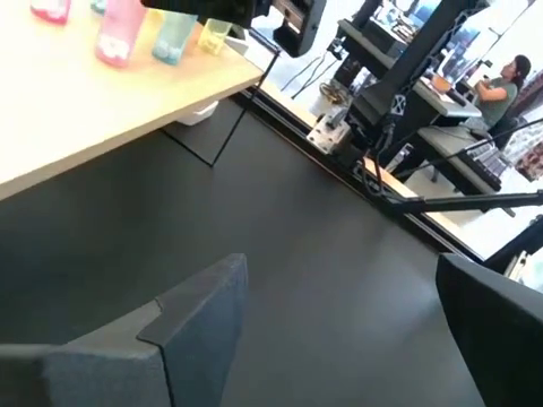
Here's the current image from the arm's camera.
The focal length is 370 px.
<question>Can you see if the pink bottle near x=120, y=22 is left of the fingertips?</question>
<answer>Yes.</answer>
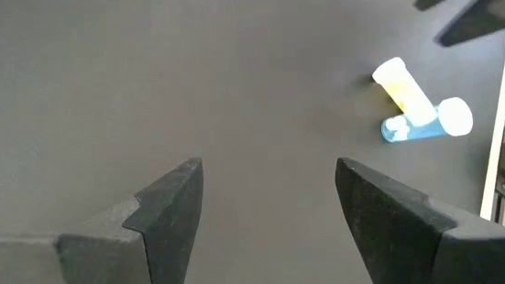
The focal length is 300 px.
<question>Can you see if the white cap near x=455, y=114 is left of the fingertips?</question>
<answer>No.</answer>
